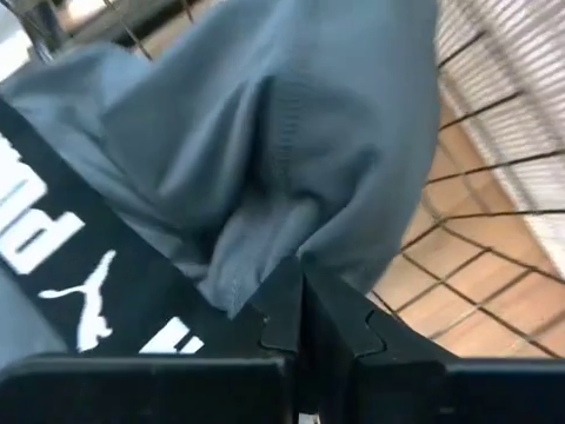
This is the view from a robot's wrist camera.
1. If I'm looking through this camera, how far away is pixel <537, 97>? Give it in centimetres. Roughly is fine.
15 cm
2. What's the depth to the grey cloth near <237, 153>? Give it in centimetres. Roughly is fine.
12 cm
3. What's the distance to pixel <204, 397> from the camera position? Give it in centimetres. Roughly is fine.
3 cm
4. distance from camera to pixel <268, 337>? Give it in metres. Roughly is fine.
0.06 m
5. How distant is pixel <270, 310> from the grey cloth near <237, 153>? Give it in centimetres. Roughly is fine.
6 cm
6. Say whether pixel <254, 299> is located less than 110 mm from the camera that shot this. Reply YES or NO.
YES
